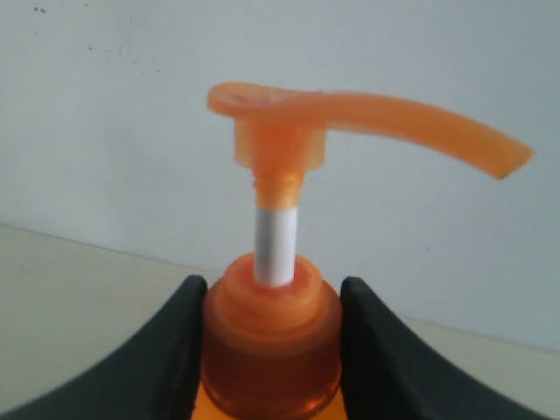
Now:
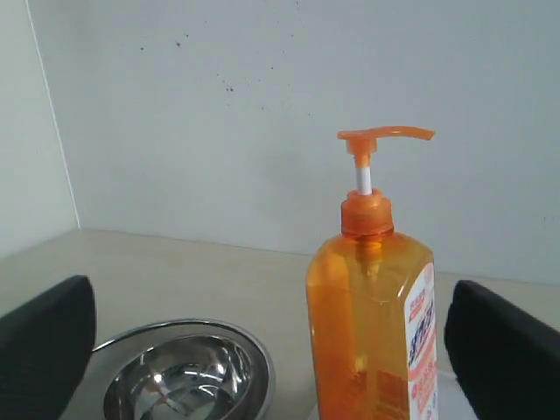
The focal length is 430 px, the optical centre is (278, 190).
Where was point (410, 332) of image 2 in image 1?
out of view
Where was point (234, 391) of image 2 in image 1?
out of view
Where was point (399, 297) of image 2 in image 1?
out of view
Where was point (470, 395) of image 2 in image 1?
on the gripper
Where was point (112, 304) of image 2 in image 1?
out of view
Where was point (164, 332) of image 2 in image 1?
out of view
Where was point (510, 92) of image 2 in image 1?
[421, 99]
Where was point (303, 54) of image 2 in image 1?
out of view
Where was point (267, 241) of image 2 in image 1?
[88, 240]
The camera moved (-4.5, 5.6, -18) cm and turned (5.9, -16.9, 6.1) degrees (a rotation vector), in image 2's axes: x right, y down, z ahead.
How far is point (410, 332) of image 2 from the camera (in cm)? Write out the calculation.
Same point in image 1: out of view, so can't triangulate
Depth: about 28.2 cm
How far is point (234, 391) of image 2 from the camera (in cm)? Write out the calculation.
Same point in image 1: out of view, so can't triangulate
Depth: about 42.9 cm
